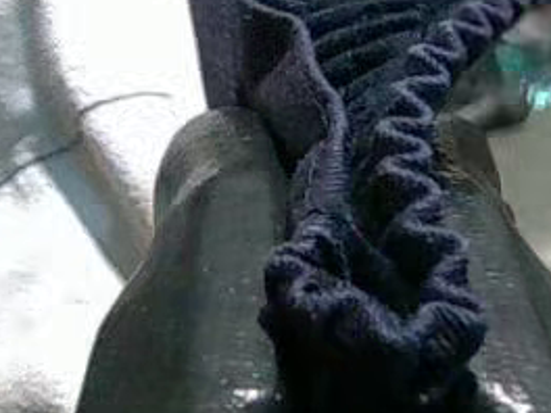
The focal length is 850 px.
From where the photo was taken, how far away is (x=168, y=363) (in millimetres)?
59

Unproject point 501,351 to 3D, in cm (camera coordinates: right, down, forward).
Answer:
(1.6, 1.0, 6.1)

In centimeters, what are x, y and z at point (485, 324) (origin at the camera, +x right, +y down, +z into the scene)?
(1.4, 0.8, 6.0)

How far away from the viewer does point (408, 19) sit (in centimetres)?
9.8

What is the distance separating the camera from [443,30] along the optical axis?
0.268ft

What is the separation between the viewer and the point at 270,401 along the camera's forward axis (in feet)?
0.188

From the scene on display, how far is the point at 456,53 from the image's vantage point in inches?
3.14

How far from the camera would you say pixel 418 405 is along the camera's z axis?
0.193ft

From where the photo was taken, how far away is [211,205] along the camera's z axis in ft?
0.233

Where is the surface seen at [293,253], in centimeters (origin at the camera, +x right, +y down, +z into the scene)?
(0.1, 0.3, 6.3)

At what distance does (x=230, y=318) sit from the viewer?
0.061 m

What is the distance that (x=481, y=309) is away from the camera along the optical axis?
60 mm
